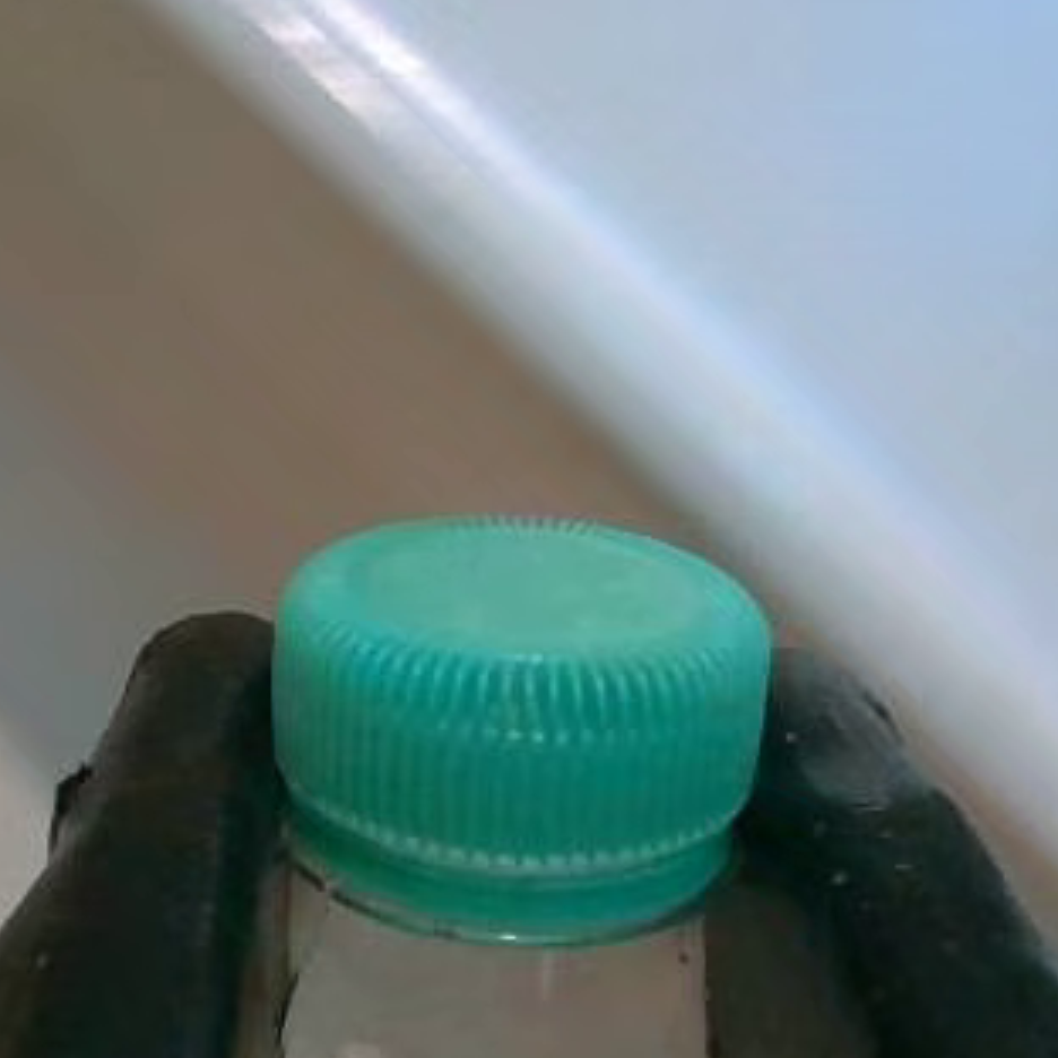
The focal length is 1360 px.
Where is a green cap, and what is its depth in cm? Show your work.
Position in the image: (520, 707)
Endpoints: (277, 704), (756, 752)
Size in the image = sqrt((756 - 277)**2 + (752 - 704)**2) = 481 px
Actual size ~ 2.7 cm
Depth = focal length * actual size / size in the image = 1360 * 2.7 / 481 = 7.6 cm
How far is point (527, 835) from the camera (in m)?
0.07
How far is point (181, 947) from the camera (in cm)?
6.4
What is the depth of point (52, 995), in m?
0.06
